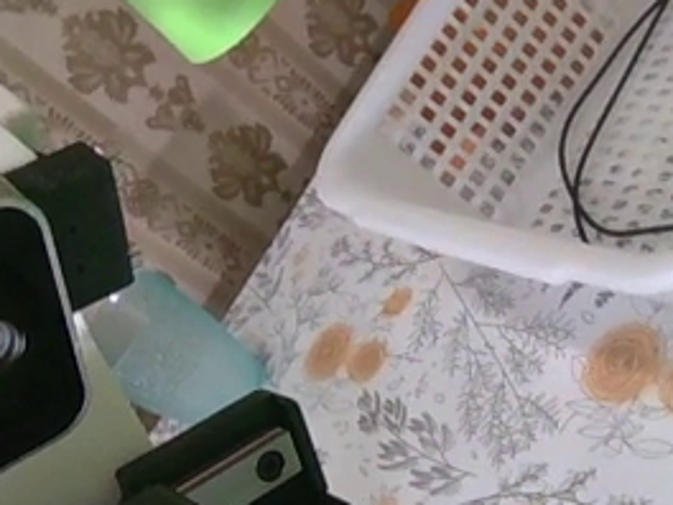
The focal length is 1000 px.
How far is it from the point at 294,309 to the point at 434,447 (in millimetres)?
197

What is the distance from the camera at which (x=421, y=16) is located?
51.6 cm

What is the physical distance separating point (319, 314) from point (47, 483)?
1.558 ft

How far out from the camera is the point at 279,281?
696mm

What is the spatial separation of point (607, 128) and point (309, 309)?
0.227m

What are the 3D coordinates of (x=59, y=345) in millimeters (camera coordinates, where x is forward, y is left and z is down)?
(138, 38, 13)

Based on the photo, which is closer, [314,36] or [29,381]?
[29,381]

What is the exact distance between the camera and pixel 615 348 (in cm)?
44.0

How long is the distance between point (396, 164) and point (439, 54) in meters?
0.062

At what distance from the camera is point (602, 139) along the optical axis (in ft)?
1.705

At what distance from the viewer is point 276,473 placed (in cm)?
18.1

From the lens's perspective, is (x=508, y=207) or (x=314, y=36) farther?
(x=314, y=36)

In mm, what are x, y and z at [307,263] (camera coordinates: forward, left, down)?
(682, 19, 9)

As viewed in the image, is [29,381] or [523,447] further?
[523,447]

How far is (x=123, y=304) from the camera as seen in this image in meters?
0.592

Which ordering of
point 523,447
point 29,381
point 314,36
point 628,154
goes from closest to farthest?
point 29,381
point 523,447
point 628,154
point 314,36

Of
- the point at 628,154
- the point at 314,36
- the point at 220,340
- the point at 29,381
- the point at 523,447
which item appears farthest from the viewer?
the point at 314,36

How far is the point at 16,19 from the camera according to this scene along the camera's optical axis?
2.322ft

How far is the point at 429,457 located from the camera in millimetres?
488

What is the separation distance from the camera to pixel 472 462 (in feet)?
1.520

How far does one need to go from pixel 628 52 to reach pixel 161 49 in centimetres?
36.5

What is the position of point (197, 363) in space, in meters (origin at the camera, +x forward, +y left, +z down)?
(0.602, 0.083, 0.067)

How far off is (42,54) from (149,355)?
0.257 m
